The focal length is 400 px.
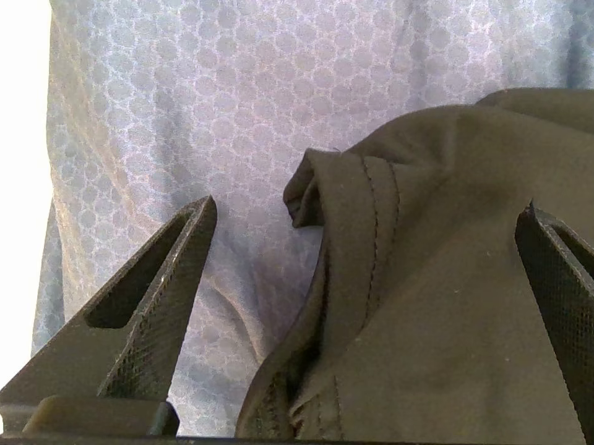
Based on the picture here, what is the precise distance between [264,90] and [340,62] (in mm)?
30

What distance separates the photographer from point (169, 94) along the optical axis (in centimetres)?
15.0

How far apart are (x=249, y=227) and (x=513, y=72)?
0.12 m

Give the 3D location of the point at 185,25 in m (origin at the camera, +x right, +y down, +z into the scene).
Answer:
(-0.039, -0.071, 0.149)

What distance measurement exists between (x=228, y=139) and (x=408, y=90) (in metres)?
0.07

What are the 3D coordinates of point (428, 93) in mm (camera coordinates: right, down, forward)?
(51, -50, 151)

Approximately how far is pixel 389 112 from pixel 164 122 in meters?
0.08

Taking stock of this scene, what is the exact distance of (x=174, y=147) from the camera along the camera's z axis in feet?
0.50

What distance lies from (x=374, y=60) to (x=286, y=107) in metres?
0.04

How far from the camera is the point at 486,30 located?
143 mm

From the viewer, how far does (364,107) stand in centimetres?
15.3

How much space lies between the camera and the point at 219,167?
0.15 meters

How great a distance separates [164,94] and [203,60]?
1.9cm

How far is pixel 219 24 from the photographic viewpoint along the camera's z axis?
0.487ft

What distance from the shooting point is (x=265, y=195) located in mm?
151

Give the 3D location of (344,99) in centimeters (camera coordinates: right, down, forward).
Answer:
(1.8, -4.6, 15.2)

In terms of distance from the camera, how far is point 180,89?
15.0cm

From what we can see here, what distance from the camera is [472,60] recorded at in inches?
5.65
